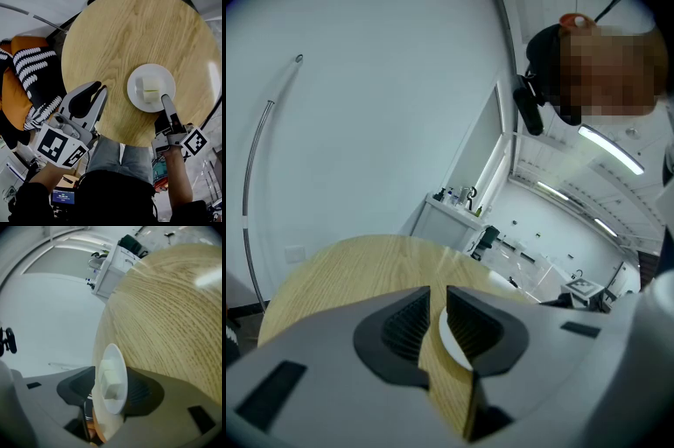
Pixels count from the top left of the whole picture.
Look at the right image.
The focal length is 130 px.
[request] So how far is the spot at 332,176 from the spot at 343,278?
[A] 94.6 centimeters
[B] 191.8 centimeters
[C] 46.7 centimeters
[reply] [C]
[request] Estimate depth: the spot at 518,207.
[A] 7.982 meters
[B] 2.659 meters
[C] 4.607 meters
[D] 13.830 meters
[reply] [C]
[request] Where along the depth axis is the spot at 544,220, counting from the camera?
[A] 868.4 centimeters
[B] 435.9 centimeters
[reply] [B]
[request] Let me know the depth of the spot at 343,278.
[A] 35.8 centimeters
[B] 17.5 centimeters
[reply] [B]
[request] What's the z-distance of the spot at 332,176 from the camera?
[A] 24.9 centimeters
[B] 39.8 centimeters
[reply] [B]
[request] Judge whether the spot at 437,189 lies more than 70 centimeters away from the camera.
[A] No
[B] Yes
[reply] [B]
